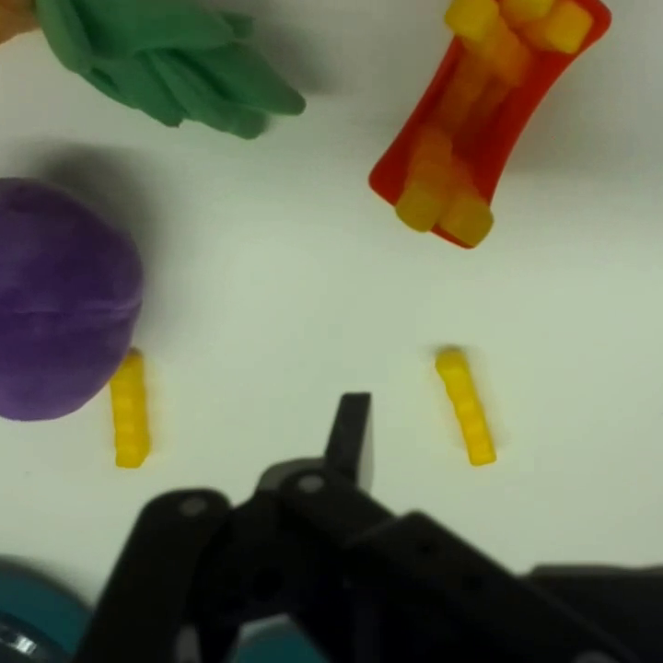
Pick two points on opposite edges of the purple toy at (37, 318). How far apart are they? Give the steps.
Physical size: about 8.1 cm
Opposite edges: (24, 179), (48, 419)
Apparent size = sqrt((48 - 24)^2 + (419 - 179)^2) = 241 px
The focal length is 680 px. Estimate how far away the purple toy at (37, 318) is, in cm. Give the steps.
Distance from the camera = focal length * physical size / apparent size = 680 * 8.1 / 241 = 22.9 cm
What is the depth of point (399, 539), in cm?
9.4
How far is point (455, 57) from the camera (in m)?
0.185
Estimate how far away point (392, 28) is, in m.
0.232
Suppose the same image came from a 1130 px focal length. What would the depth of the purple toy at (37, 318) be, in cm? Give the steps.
Distance from the camera = focal length * physical size / apparent size = 1130 * 8.1 / 241 = 38.0 cm
